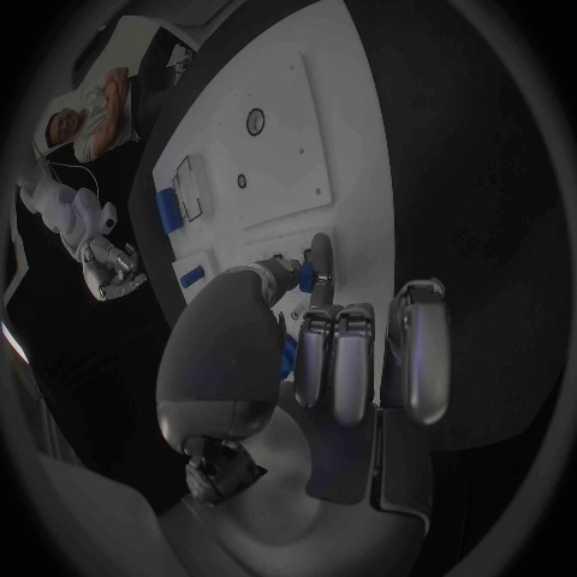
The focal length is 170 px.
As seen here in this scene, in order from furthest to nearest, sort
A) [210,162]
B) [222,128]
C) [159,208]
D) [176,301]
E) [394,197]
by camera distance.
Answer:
[176,301] > [159,208] > [210,162] > [222,128] > [394,197]

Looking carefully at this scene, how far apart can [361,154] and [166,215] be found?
0.275 metres

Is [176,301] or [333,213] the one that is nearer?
[333,213]

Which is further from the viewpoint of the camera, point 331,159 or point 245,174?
point 245,174

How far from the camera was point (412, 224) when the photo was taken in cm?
11.0

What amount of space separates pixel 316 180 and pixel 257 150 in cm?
6.3

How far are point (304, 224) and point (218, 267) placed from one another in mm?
151

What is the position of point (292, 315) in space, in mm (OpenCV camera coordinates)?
(2, 23, 182)

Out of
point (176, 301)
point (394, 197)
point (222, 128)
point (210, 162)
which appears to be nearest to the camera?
point (394, 197)

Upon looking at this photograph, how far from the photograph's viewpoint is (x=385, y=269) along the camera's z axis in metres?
0.132

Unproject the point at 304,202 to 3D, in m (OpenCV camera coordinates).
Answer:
(0.012, -0.061, 0.134)

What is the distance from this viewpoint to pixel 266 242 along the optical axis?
16.8cm

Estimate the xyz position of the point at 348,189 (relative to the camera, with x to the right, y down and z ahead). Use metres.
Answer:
(0.047, -0.067, 0.121)

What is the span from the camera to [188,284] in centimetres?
21.3

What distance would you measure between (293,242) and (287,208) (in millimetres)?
26

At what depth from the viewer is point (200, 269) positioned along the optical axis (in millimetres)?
230

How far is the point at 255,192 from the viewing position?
151 mm

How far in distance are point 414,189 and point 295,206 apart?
103 millimetres

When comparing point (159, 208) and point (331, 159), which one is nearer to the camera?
point (331, 159)

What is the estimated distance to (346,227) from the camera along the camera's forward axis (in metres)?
0.134

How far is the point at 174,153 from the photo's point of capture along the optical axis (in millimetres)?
189

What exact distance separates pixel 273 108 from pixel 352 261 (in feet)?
0.436

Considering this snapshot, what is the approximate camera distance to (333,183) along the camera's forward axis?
0.407 ft
